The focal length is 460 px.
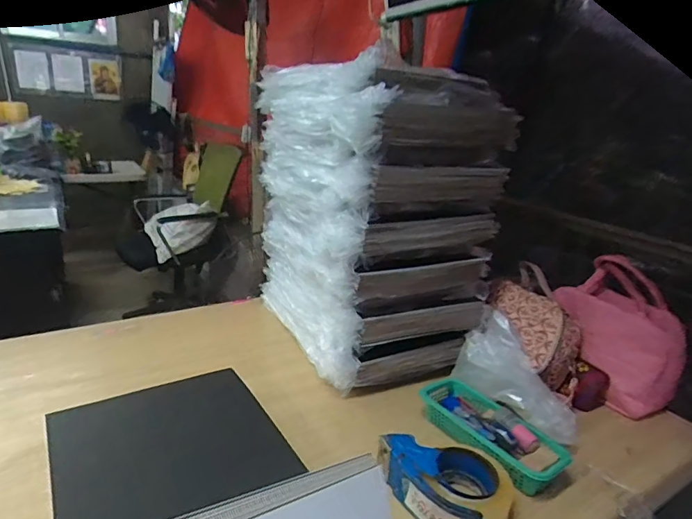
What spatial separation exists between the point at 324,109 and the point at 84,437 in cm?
57.8

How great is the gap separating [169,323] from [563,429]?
0.826 metres

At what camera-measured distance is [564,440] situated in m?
0.722

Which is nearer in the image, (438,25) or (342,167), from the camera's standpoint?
(342,167)

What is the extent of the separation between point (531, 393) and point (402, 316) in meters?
0.246

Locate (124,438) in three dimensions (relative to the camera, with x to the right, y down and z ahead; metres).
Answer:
(-0.286, 0.232, 0.596)

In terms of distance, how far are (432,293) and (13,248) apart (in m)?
2.103

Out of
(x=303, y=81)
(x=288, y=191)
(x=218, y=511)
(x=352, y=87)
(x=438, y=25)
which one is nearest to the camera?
(x=218, y=511)

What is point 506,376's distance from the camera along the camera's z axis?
785mm

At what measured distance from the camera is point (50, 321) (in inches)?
87.75

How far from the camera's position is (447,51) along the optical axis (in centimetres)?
172.0

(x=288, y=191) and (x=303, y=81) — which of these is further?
(x=288, y=191)

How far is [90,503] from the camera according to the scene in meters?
0.530

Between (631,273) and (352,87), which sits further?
(631,273)

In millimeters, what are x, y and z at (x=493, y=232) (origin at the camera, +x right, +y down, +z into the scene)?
(272, -51, 850)

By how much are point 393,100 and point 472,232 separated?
0.926 ft

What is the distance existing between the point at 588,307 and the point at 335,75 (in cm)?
65.2

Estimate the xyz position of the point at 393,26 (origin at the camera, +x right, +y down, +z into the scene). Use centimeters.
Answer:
(12.5, -61.3, 121.1)

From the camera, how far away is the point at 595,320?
896 mm

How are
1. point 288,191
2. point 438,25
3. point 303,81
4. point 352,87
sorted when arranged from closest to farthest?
point 352,87 < point 303,81 < point 288,191 < point 438,25

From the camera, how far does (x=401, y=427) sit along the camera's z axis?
0.798 m

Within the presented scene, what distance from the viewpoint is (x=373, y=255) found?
739mm

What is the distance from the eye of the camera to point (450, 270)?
84.8 cm
